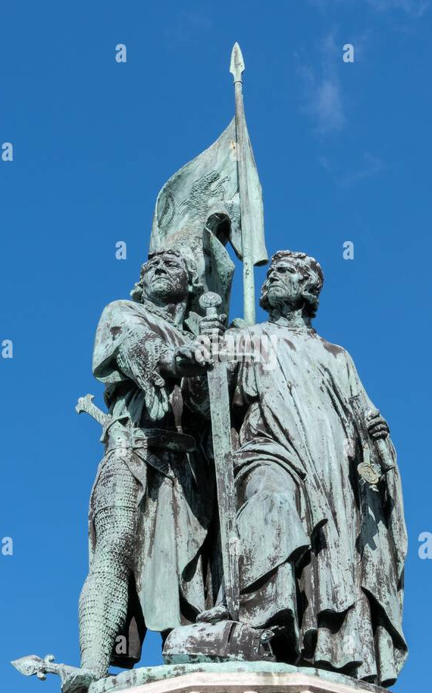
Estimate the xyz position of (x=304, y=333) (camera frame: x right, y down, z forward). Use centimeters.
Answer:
(82, -12, 1521)

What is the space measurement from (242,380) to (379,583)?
218 cm

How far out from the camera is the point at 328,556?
541 inches

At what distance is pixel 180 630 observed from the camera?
12.9 metres

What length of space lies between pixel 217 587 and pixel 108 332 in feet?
8.40

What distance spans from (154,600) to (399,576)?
2148 millimetres

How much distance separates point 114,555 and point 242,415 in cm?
174

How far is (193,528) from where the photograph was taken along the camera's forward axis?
14267mm

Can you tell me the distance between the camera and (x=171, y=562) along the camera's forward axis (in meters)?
14.1

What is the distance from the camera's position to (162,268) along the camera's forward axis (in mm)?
15599

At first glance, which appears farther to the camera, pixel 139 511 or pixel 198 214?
pixel 198 214

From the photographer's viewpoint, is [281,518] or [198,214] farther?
[198,214]

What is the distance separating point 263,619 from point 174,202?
5.47 metres

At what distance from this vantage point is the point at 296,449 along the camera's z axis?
14.1 meters

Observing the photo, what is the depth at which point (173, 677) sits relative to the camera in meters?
12.4

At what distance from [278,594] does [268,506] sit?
0.77 meters

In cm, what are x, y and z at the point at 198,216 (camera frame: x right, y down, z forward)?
(-18, -133, 1681)

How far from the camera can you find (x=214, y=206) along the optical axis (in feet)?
55.0

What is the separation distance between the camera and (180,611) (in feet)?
45.9

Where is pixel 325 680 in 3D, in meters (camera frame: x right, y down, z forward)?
(0.84, 2.57, 12.54)
